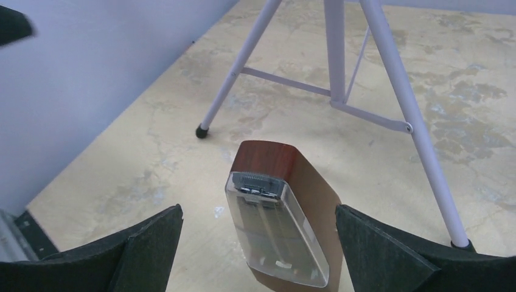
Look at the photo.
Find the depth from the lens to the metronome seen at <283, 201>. 5.9 inches
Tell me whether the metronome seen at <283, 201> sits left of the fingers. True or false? false
